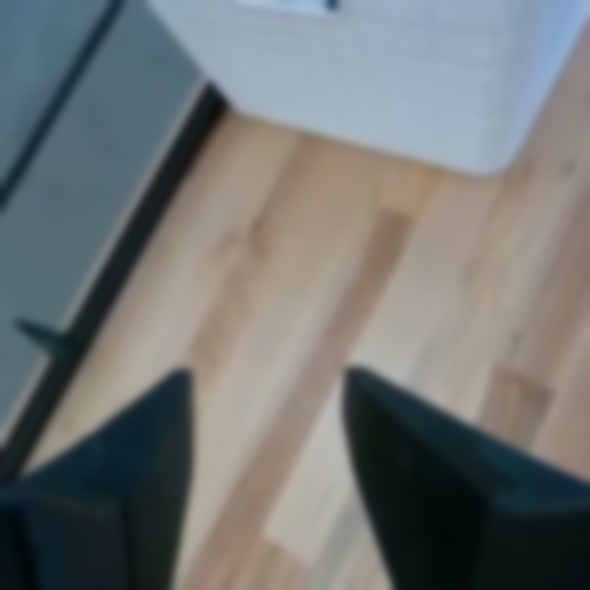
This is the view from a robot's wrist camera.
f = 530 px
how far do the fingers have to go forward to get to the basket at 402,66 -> 25.2 centimetres
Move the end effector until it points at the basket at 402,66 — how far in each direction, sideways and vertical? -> Right by 9.6 centimetres and up by 7.9 centimetres
